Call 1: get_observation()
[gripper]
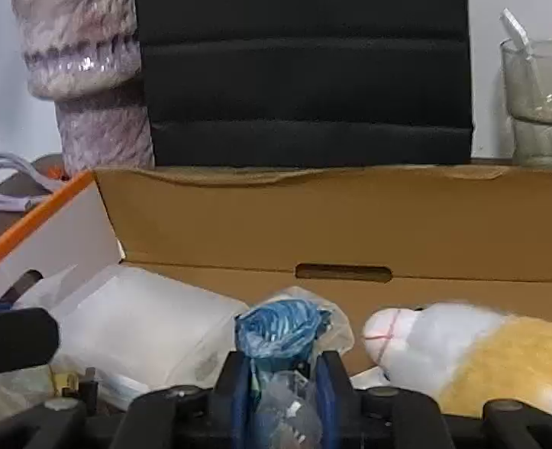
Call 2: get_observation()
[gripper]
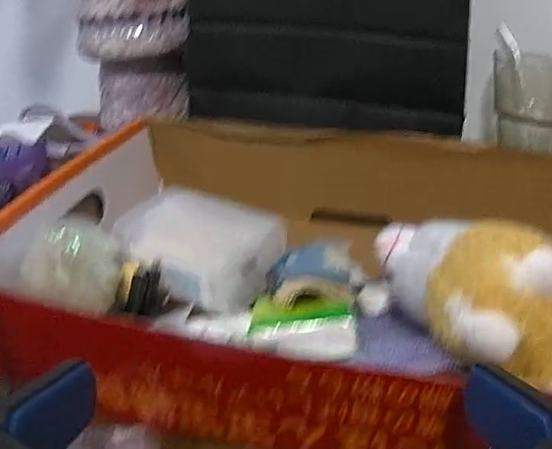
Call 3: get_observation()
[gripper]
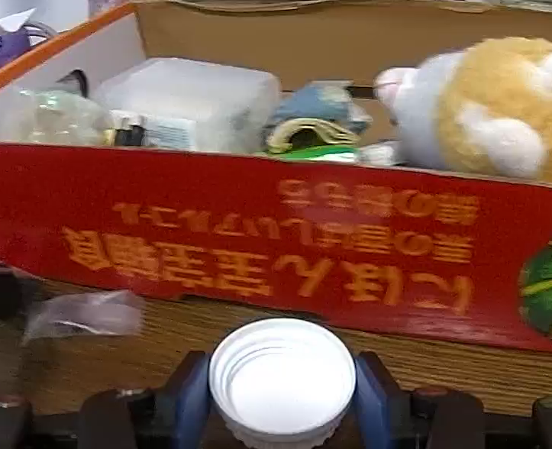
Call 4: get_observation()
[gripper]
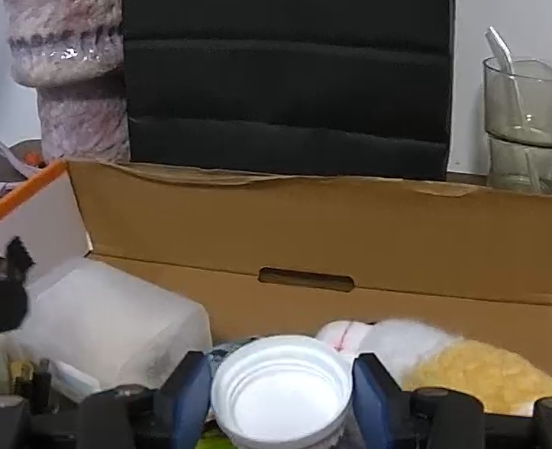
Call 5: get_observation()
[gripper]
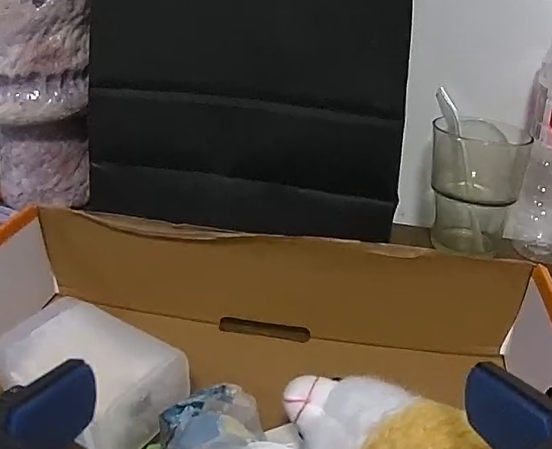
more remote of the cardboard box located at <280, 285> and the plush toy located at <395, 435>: cardboard box
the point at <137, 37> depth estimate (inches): 16.5
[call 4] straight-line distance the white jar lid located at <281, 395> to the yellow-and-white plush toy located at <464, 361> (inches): 2.1
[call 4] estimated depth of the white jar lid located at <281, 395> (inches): 5.1
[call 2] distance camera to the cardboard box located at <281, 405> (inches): 8.2
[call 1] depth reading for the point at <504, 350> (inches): 5.6
